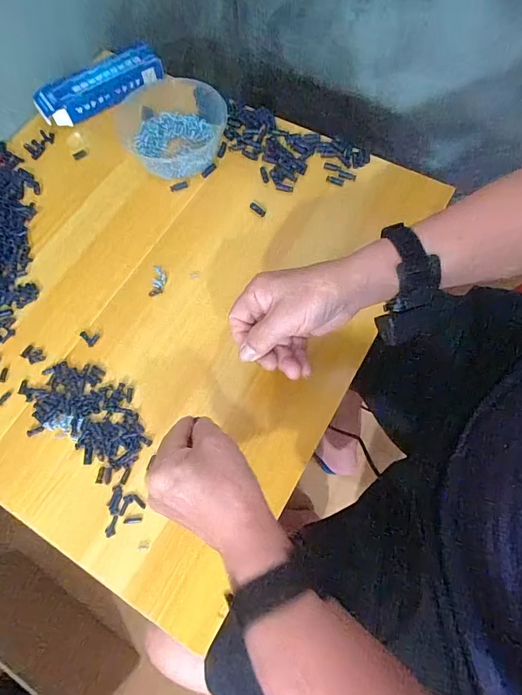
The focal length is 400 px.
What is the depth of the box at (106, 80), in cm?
57.1
